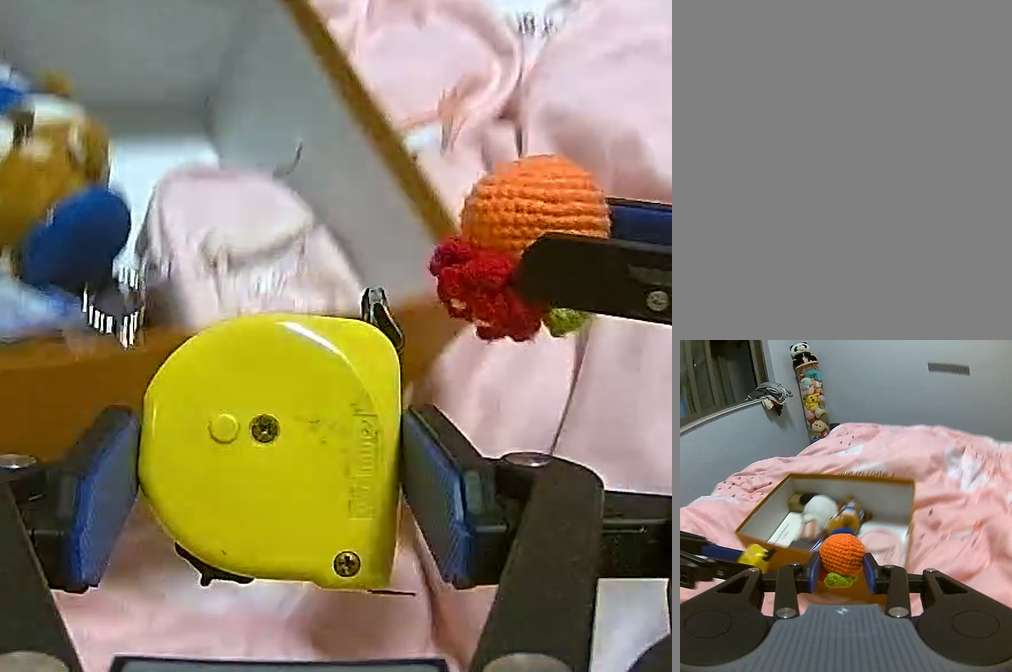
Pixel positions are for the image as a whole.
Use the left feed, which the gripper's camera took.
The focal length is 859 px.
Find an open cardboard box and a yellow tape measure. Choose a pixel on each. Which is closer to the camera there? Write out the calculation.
Open cardboard box: pixel (0, 431), depth: about 23.8 cm
Yellow tape measure: pixel (276, 448), depth: about 13.9 cm
Comparison: 13.9 < 23.8
Answer: yellow tape measure
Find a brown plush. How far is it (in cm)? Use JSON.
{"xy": [35, 167], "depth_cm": 32.9}
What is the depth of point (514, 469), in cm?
10.8
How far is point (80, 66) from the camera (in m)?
0.428
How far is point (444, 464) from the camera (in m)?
0.118
